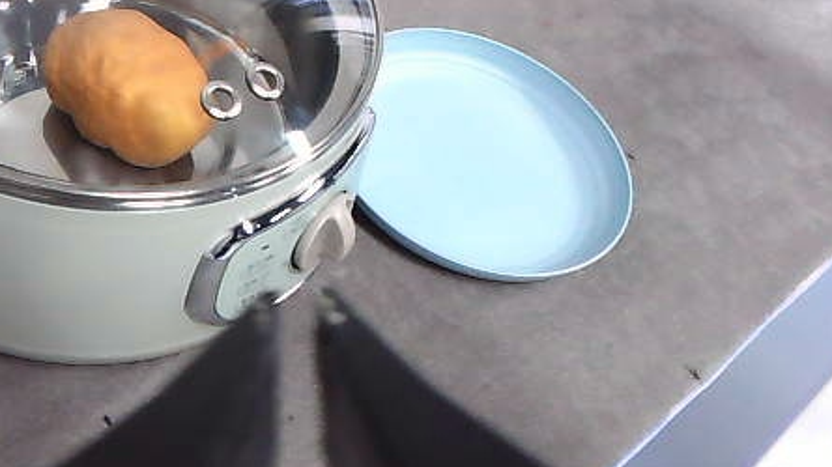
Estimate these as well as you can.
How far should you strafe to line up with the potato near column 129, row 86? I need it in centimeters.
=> left: 7.5 cm
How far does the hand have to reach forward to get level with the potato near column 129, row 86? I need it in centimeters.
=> 24.9 cm
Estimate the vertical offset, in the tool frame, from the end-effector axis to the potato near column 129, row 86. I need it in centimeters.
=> down: 3.6 cm
